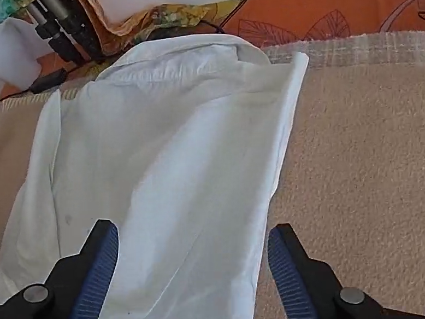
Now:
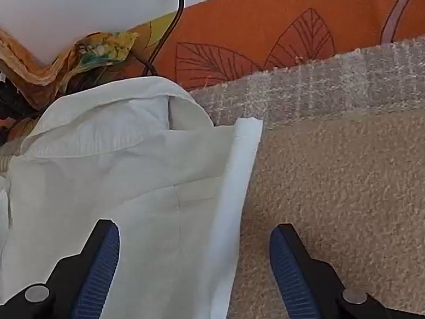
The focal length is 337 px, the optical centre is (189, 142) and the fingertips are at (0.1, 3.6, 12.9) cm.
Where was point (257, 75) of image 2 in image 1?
[299, 42]
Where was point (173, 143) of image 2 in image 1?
[247, 69]
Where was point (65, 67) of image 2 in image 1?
[139, 25]
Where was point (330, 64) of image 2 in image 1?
[346, 40]
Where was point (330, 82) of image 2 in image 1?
[346, 49]
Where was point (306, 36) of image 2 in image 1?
[332, 25]
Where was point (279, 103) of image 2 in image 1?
[313, 58]
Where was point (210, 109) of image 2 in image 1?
[268, 57]
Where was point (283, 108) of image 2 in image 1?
[316, 61]
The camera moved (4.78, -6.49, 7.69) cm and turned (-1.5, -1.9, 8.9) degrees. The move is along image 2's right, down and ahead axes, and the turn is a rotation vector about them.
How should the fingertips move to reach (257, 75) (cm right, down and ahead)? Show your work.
Same point in image 1: (299, 42)
Lens distortion: too large to triangulate
Estimated depth ≈ 16.7 cm
Right of the camera ≈ 3.5 cm
Down from the camera ≈ -3.4 cm
From the fingertips = (right, down, depth) - fingertips = (3.5, -3.4, 16.7) - (0.1, 3.6, 12.9) = (3.4, -7.0, 3.8) cm
Would closing now pinch that exact spot? no
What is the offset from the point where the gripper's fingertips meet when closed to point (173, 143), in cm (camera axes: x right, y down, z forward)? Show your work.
Same point in image 1: (247, 69)
Lens distortion: small
Without the rotation = (247, 69) rotated by (1.5, 1.9, -8.9) degrees = (246, 50)
Parallax in y = 50 - 143 = -93 px
Pixels from centre = 50 - 142 = -92 px
Depth = (focal length · move down - pixels from centre · move ahead) / parallax = (337 · (-6.49) - (-92) · 7.69) / (-93) = (-2187.13 - (-707.48)) / (-93) = -1479.65 / (-93) = 15.9 cm
Right of the camera = (x - centre x) · depth / focal length = (173 - 189) · 15.9 / 337 = -0.8 cm
Down from the camera = (y - centre y) · depth / focal length = (143 - 142) · 15.9 / 337 = 0.0 cm
From the fingertips = (right, down, depth) - fingertips = (-0.8, 0.0, 15.9) - (0.1, 3.6, 12.9) = (-0.9, -3.6, 3.0) cm
Would closing now pinch that exact spot? no
